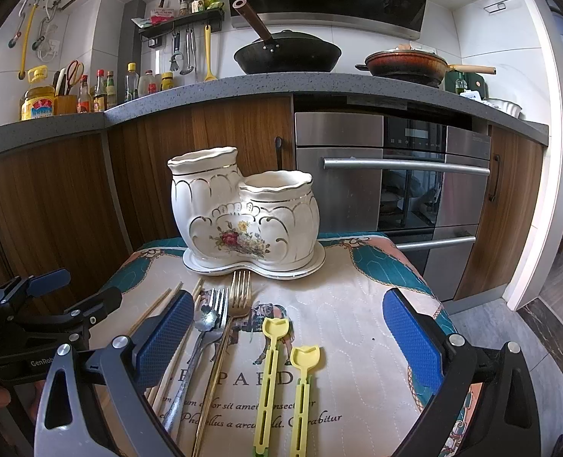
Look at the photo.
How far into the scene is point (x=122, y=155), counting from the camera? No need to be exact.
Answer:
47 centimetres.
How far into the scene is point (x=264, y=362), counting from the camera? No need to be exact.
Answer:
18 centimetres.
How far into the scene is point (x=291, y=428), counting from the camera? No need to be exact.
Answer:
12 centimetres.
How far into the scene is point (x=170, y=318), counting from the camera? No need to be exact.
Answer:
9 centimetres.
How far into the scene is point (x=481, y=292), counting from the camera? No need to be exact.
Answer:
70 centimetres.
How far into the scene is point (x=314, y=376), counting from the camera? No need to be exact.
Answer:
16 centimetres.
